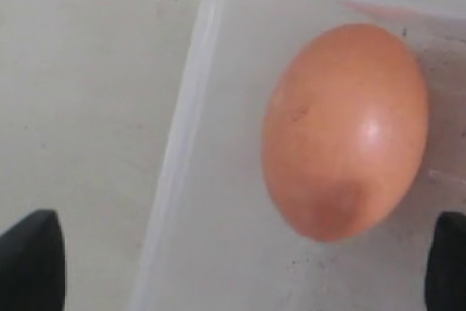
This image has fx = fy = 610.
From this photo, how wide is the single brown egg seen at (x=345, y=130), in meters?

0.042

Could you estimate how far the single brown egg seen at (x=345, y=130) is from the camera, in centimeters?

14.0

